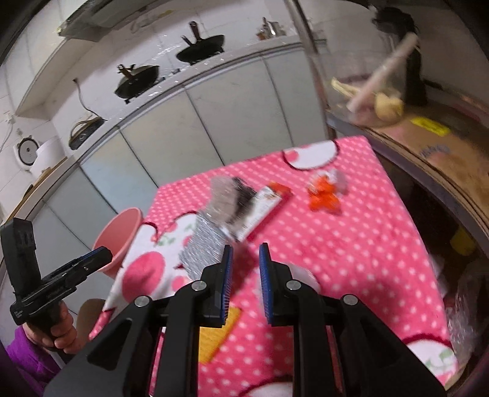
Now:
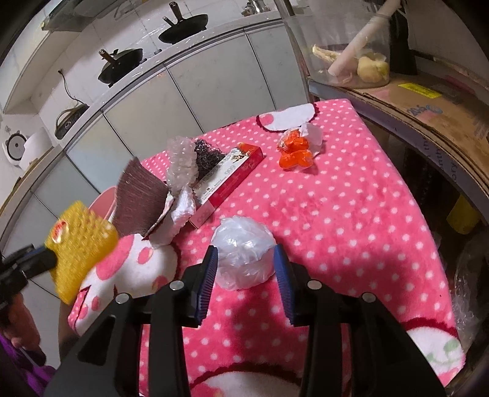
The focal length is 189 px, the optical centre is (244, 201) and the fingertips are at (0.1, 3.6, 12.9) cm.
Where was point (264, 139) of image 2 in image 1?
[291, 177]
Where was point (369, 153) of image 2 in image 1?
[385, 196]
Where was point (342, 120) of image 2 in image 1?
[362, 161]
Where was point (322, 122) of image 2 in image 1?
[344, 162]
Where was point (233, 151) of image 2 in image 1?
[264, 189]
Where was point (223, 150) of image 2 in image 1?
[254, 187]
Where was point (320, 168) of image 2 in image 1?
[343, 210]
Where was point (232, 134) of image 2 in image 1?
[258, 169]
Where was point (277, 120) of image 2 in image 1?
[302, 157]
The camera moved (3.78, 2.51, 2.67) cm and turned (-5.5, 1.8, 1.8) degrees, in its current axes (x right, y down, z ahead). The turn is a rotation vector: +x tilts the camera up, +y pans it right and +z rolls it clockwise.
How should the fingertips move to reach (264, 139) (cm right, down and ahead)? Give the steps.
Match in image 1: (291, 177)
Lens distortion: small
Corrected for the turn = (291, 177) rotated by (5.5, -1.8, -1.8) degrees = (284, 157)
Parallax in x = 284 − 264 = 20 px
Pixels from centre = 284 − 244 = 40 px
Depth = (focal length × move right − pixels from centre × move ahead) ÷ parallax = (189 × 3.78 − 40 × 2.67) ÷ 20 = (714.42 − 106.8) ÷ 20 = 607.62 ÷ 20 = 30.4 cm
Right of the camera ≈ 3.3 cm
Down from the camera ≈ -10.3 cm
From the fingertips = (right, down, depth) − fingertips = (3.3, -10.3, 30.4) − (0.1, 3.6, 12.9) = (3.2, -13.9, 17.5) cm
Between the fingers? no
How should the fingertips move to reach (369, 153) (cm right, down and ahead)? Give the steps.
Match in image 1: (385, 196)
Lens distortion: too large to triangulate
Depth by eye ≈ 19.1 cm
Right of the camera ≈ 15.4 cm
Down from the camera ≈ -6.0 cm
From the fingertips = (right, down, depth) − fingertips = (15.4, -6.0, 19.1) − (0.1, 3.6, 12.9) = (15.3, -9.6, 6.2) cm
Between the fingers? no
